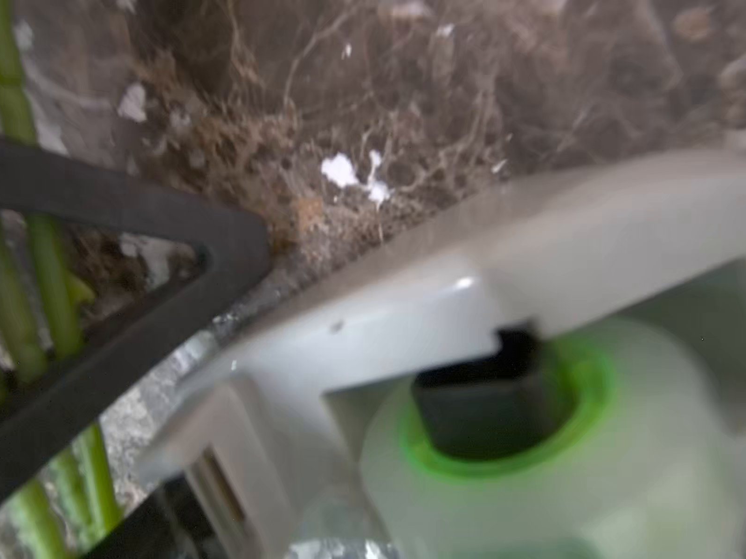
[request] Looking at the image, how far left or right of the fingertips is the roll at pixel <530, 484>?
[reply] right: 2.7 centimeters
